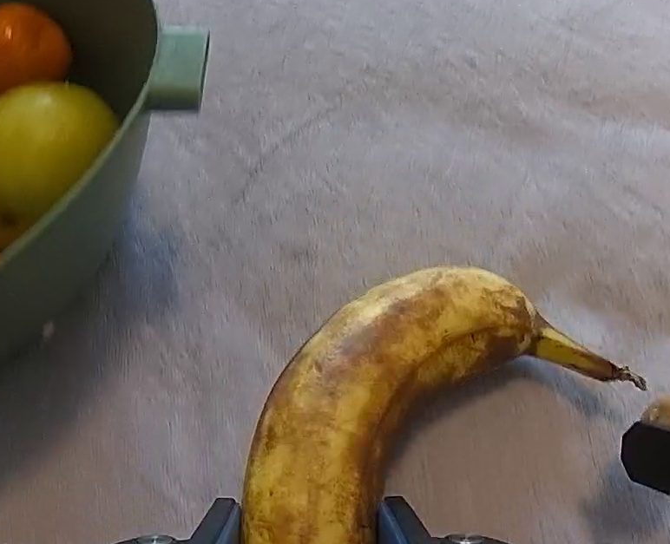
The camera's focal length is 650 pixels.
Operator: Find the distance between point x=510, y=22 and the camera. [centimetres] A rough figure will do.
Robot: 32 cm from the camera.
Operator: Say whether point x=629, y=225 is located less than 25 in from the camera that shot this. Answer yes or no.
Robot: Yes.
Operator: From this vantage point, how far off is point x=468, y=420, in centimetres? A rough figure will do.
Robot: 21 cm.
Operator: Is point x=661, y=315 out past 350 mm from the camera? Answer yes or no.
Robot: No.
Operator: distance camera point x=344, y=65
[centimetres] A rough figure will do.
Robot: Around 29 cm.
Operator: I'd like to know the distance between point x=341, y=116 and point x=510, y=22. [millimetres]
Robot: Straight line: 122 mm.
